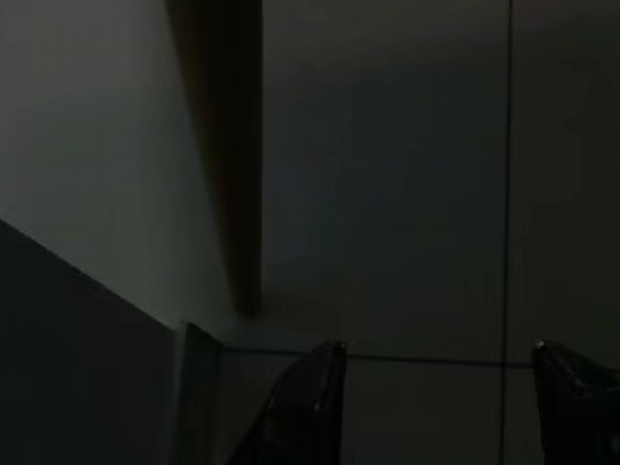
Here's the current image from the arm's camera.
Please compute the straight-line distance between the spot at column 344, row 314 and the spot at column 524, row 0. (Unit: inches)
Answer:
Best guess: 15.9 in.
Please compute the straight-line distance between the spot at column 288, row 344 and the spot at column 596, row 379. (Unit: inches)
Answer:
Best guess: 24.8 in.
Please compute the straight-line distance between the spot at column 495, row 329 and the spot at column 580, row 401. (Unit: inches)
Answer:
Best guess: 24.6 in.
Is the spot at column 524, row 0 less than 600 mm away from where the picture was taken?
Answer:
No
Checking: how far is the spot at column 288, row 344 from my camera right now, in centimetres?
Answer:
71.3 cm.
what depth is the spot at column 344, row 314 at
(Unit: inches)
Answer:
28.2 in from the camera.
